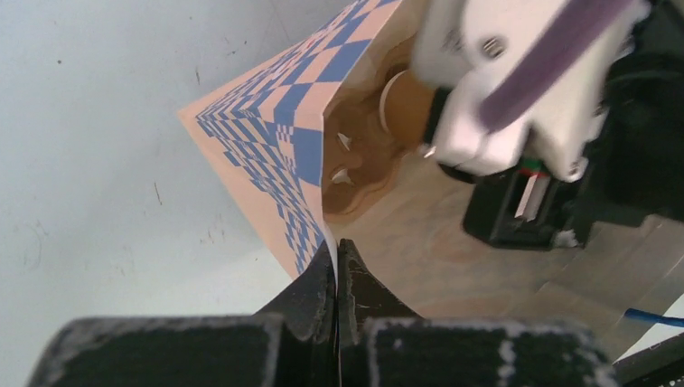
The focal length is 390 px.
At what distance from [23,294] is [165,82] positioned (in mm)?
255

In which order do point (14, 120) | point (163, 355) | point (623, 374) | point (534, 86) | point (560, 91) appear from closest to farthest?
point (163, 355) → point (534, 86) → point (560, 91) → point (623, 374) → point (14, 120)

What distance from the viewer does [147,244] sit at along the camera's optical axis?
0.39 metres

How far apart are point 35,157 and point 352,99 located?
0.34 meters

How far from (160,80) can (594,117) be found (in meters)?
0.43

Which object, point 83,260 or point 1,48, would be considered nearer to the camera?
point 83,260

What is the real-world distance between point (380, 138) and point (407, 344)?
33.7 centimetres

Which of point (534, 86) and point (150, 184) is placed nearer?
point (534, 86)

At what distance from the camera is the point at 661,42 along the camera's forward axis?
0.416 feet

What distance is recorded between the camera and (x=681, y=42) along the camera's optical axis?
5.20 inches

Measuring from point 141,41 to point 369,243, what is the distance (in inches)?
13.75

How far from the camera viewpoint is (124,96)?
42.8 centimetres

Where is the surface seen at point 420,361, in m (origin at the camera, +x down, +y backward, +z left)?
(0.014, -0.031, -0.006)

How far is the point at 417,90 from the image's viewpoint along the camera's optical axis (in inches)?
10.93

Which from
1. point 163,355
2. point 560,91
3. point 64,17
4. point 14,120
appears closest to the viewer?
point 163,355

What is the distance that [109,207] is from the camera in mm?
394

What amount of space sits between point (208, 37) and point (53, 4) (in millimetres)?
186

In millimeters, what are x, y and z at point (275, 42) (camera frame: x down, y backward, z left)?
(-177, -457, 78)

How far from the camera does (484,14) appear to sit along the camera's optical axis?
9.8cm

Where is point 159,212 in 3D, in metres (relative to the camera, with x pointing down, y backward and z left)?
(0.019, -0.396, 0.187)

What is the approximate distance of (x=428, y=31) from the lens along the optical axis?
104mm

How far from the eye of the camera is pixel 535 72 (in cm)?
6.6

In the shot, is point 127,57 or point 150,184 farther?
point 127,57
